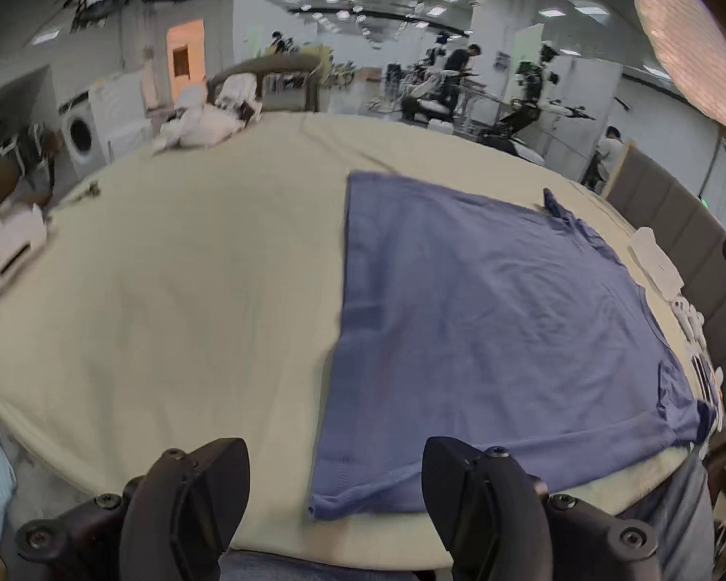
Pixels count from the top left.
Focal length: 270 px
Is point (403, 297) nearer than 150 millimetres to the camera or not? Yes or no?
no

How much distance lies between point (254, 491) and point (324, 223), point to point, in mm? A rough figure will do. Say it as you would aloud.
two hundred eighty-seven millimetres

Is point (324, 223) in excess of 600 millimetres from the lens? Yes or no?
no

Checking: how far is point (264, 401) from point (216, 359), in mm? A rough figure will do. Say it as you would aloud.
fifty-two millimetres

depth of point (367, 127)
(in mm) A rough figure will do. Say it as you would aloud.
seven hundred seventy-six millimetres

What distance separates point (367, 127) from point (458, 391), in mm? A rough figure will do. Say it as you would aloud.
eight hundred thirty-eight millimetres

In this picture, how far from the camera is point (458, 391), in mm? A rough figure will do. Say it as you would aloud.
one hundred ninety-two millimetres

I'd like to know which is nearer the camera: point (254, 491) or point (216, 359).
point (254, 491)

